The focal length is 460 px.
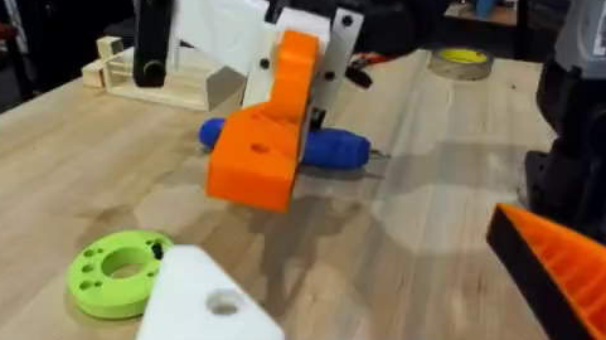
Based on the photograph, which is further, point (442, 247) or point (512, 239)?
point (442, 247)

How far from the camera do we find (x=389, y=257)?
0.415m

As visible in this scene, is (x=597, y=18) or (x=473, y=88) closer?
(x=597, y=18)

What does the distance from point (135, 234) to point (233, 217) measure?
3.87 inches

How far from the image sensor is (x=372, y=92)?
0.743m

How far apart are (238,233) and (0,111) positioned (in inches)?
111.20

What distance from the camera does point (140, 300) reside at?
33.6cm

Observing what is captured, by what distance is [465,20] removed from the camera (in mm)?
1975

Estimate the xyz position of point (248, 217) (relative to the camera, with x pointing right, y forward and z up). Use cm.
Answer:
(-5.4, 45.5, -4.7)

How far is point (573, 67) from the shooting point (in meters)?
0.389

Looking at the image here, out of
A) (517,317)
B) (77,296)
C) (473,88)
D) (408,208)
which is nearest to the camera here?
(77,296)

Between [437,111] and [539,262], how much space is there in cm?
54.1

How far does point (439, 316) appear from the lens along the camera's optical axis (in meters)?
0.359

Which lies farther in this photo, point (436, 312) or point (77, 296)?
point (436, 312)

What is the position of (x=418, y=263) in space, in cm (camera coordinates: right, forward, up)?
(10.2, 40.8, -8.3)

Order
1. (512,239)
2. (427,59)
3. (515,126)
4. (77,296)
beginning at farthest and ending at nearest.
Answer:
(427,59) → (515,126) → (77,296) → (512,239)

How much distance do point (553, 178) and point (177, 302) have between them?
43.1 centimetres

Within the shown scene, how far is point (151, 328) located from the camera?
12.2cm

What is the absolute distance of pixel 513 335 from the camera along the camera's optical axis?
0.347 metres

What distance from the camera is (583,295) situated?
0.162 m

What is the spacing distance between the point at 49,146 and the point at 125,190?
6.16 inches

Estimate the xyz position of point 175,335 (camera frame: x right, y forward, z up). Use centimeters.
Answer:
(-3.4, 12.0, -4.4)

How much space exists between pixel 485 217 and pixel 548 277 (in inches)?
12.65
